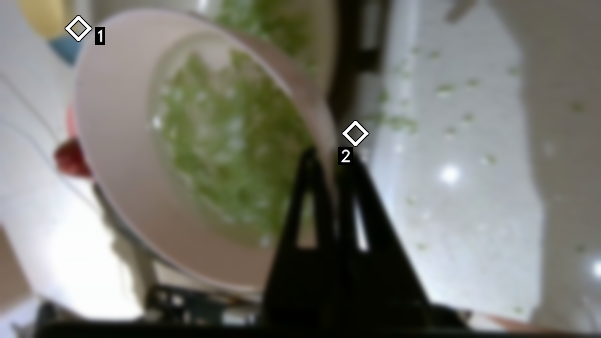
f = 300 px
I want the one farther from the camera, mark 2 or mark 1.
mark 1
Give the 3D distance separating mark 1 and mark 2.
46.3 cm
